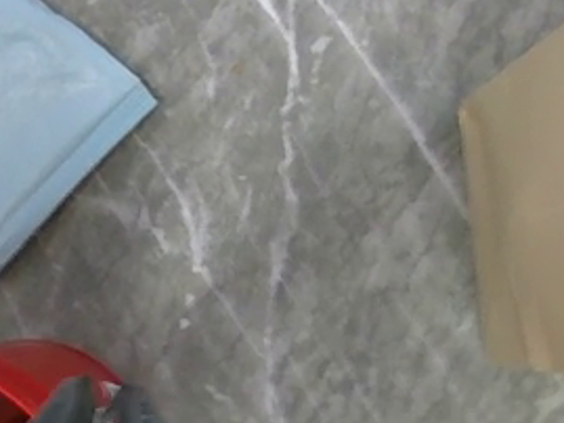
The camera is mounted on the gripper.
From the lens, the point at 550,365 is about 11.4 inches away.
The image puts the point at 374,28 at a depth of 14.6 inches.
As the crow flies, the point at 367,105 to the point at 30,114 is 5.6 inches.
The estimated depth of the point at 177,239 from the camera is 13.8 inches.
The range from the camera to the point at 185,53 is 14.2 inches.
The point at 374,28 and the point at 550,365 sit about 6.4 inches from each other.
